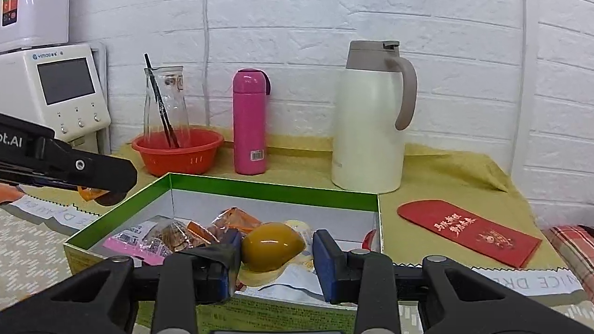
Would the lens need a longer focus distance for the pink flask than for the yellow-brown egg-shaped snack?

yes

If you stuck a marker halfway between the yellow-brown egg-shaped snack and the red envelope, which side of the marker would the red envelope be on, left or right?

right

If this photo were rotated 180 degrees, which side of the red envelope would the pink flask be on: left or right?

right

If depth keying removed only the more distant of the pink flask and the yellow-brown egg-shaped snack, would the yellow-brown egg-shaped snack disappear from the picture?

no

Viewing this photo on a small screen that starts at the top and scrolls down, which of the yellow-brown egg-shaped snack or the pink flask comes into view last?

the yellow-brown egg-shaped snack

